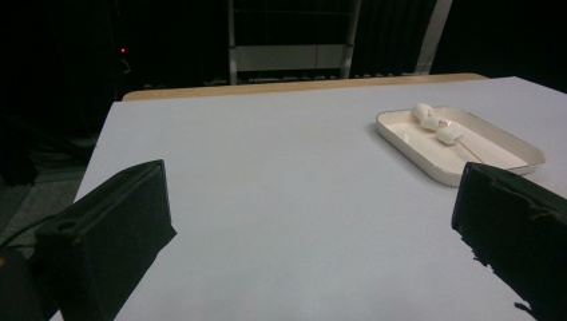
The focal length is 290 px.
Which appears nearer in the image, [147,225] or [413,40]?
[147,225]

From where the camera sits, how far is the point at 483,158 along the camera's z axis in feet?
1.123

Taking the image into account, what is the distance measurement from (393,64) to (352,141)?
7.468ft

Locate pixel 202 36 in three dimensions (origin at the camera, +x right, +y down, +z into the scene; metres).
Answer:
(-0.461, -0.706, 1.645)

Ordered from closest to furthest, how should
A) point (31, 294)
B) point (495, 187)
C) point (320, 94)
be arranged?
point (31, 294) < point (495, 187) < point (320, 94)

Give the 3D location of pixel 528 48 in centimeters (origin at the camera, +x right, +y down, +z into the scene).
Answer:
(78.9, -36.1, 92.7)

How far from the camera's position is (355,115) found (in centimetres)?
42.8

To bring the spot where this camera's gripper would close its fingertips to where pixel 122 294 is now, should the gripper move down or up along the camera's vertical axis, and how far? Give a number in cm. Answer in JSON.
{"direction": "down", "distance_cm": 2.3}

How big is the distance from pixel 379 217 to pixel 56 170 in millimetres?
1416

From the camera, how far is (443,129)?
14.69 inches

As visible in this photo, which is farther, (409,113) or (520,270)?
(409,113)

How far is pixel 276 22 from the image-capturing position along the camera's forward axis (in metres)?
1.697

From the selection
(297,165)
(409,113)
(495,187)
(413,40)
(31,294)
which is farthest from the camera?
(413,40)

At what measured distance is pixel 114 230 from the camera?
63 millimetres

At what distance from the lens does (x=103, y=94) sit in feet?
4.155

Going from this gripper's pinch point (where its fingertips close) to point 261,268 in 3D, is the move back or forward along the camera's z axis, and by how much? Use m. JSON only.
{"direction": "forward", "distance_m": 0.093}

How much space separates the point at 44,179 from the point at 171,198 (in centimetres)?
125.3

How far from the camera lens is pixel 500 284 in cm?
20.5

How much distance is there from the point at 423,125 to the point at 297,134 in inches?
6.89

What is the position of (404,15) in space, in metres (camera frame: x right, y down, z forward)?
(0.896, -1.078, 2.137)

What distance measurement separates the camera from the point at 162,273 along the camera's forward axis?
0.198 m

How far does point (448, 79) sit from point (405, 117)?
0.342 metres

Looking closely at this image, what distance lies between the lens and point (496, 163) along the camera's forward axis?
33.4 centimetres

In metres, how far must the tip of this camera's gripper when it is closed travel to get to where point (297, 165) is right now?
0.200

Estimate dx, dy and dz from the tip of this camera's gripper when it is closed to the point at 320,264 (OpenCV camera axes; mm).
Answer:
(17, 68, 98)

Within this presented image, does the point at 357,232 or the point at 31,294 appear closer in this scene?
the point at 31,294

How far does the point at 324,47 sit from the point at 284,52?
262 mm
